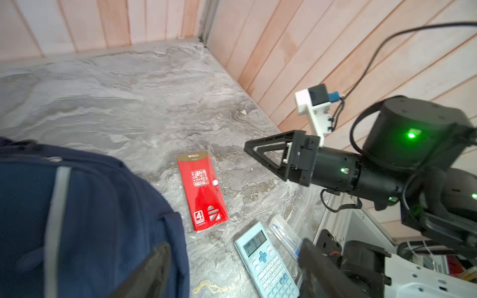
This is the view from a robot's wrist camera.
1. Suppose you trimmed away the right half of the picture. Would most of the bag at pixel x=90, y=219 remain?
yes
2. Would telling the robot to swing its gripper rightward in the camera frame send it toward it or away from it, with respect to the pale blue calculator at pixel x=266, y=260?
toward it
